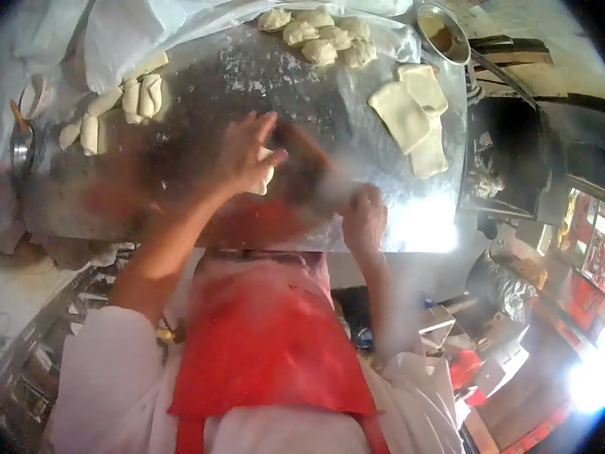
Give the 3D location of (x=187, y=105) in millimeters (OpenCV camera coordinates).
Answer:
(-231, -250, 382)

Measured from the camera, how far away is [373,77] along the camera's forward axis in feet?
1.399

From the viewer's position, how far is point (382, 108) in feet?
1.465

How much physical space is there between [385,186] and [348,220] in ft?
0.460

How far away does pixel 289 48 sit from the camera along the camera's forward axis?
15.07 inches

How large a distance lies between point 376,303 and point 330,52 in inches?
19.78

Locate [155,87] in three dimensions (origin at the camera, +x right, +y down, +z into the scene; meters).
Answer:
(-0.284, -0.280, 0.329)

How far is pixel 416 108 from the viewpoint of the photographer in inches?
17.58

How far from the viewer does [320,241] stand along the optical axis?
0.518 m

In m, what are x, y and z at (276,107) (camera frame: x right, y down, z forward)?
(-0.049, -0.238, 0.419)

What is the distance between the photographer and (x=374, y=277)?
0.421 metres

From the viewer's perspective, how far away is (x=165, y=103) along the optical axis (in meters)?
0.373

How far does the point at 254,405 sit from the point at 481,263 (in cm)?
219.9

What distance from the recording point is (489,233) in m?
1.546

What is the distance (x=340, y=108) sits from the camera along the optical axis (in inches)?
17.27
